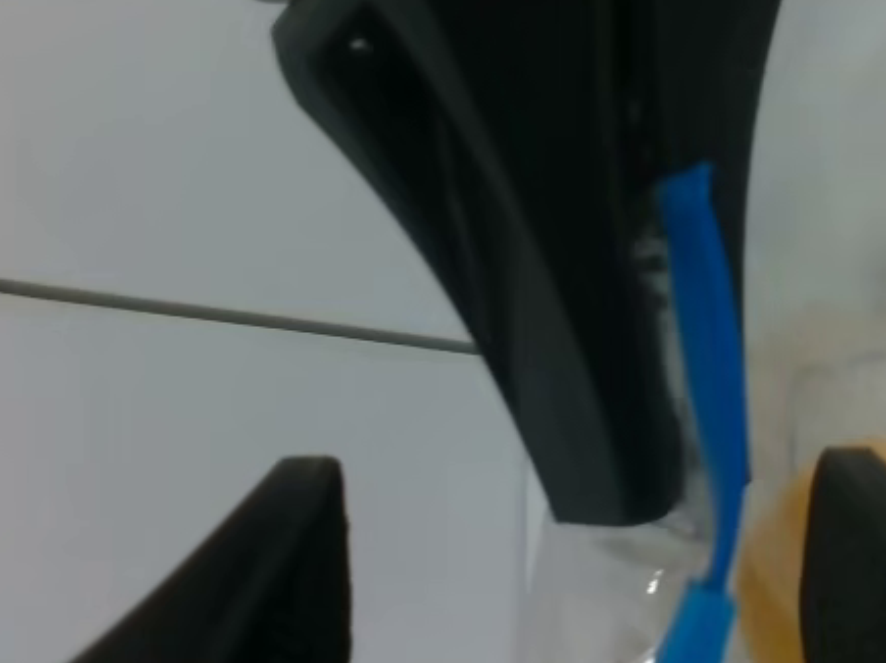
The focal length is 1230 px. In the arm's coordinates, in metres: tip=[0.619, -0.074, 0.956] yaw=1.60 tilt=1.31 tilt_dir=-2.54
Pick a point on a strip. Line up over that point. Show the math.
Strip: pixel (705, 337)
Where the gripper would land: (600, 546)
Error right in the image ≈ 0.019 m
Error up in the image ≈ 0.015 m
Image right, in the arm's axes = (cos(yaw), sin(yaw)) = (cos(1.60), sin(1.60)) = (-0.029, 1.000)
Image up, in the arm's axes = (-sin(yaw), cos(yaw)) = (-1.000, -0.029)
Move = error right × image right + error up × image up = 0.019 × (-0.029, 1.000) + 0.015 × (-1.000, -0.029) = (-0.016, 0.019) m
Target = tip + move = (0.619, -0.074) + (-0.016, 0.019) = (0.603, -0.055) m
Distance to move = √((-0.016)² + 0.019²) = 0.025 m
Lined up before the move (within 0.02 m)? 0.025 ≥ 0.02, so no
